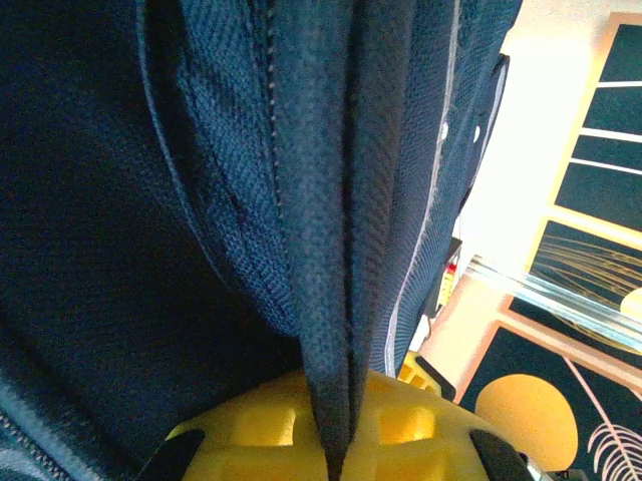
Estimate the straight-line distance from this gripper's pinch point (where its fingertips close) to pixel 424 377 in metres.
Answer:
0.185

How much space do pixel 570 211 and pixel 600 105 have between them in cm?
21.5

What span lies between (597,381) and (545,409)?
114 millimetres

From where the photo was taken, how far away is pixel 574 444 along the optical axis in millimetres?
717

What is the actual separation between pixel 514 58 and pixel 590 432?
0.673 metres

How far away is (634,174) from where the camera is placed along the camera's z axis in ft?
1.691

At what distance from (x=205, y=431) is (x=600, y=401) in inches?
35.80

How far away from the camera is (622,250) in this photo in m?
0.635

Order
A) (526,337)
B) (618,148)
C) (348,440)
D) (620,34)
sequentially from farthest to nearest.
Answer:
(526,337), (618,148), (620,34), (348,440)

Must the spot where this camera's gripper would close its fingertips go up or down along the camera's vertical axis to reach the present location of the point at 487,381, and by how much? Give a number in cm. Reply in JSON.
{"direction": "down", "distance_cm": 24.9}

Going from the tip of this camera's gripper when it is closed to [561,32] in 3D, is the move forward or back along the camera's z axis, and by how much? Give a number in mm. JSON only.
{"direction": "forward", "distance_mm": 334}

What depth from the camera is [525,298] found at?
859 mm

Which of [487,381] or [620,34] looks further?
[487,381]

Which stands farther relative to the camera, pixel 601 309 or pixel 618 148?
pixel 601 309

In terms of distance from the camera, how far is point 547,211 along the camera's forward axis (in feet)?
2.186

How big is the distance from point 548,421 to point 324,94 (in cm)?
89.3

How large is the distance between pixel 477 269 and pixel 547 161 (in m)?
0.376

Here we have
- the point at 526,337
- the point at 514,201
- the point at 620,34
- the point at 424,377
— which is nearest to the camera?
the point at 424,377

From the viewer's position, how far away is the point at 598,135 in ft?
1.641

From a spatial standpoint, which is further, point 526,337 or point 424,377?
point 526,337

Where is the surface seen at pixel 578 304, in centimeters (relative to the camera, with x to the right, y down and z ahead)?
(53.4, 12.6, 81.0)

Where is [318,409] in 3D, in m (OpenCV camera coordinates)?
(0.000, 0.029, 0.068)

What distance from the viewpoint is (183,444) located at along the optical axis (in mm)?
60

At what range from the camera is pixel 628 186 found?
536 mm

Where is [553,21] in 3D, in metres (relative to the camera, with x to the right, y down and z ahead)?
(0.252, -0.239, 0.423)

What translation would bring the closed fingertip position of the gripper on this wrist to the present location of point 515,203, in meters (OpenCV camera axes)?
(0.344, -0.103, 0.603)

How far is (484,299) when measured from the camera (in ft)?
2.920
